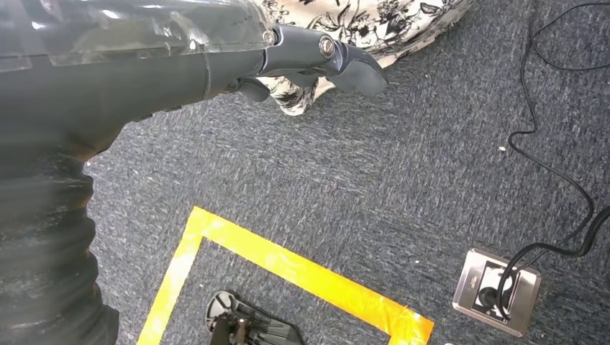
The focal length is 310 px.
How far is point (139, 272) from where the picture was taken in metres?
0.773

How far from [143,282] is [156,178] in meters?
0.263

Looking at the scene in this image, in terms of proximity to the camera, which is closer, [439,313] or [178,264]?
[439,313]

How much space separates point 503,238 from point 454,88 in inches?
11.97

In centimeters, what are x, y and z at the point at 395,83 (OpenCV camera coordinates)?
(19.4, -18.8, 66.5)

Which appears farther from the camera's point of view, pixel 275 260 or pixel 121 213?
pixel 121 213

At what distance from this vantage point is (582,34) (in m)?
0.580

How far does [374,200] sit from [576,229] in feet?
1.108

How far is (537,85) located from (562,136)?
10.9 cm

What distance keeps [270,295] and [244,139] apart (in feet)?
1.185

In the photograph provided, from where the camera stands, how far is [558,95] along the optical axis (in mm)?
568

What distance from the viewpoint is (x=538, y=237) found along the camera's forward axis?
1.741 ft

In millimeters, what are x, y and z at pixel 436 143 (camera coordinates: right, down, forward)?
(261, -54, 616)

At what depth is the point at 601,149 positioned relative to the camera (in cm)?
53.0

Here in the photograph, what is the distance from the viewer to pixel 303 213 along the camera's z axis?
26.31 inches

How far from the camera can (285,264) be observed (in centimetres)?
65.6

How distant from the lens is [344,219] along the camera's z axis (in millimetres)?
639

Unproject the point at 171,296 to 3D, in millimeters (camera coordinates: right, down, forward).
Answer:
(-317, 300, 731)

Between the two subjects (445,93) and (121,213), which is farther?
(121,213)

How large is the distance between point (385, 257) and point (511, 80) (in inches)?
16.72

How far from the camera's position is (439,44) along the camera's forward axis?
65.6 cm
